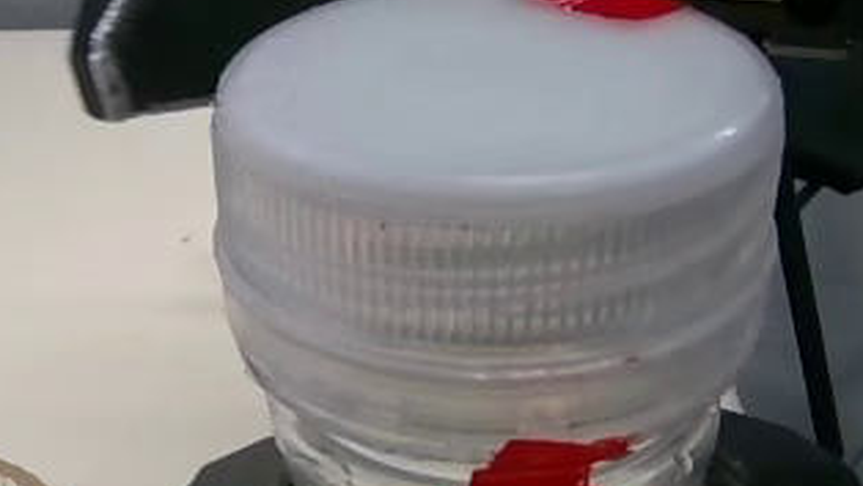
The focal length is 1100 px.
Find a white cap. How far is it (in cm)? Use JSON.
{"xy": [498, 193], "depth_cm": 5.7}
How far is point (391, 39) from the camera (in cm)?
7.2
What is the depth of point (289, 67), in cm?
6.9
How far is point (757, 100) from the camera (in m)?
0.065
